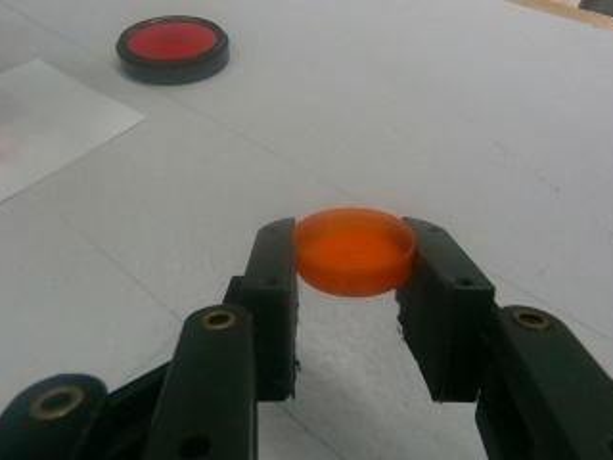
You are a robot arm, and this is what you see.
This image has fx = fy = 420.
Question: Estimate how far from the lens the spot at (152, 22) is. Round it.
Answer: About 28 cm

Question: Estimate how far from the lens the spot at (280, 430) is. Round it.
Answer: About 13 cm

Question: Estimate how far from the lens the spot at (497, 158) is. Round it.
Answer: About 22 cm

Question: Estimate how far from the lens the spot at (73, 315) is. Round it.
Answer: About 15 cm

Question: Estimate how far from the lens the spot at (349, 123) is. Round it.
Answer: About 23 cm

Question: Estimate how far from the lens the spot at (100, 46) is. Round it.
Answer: About 28 cm

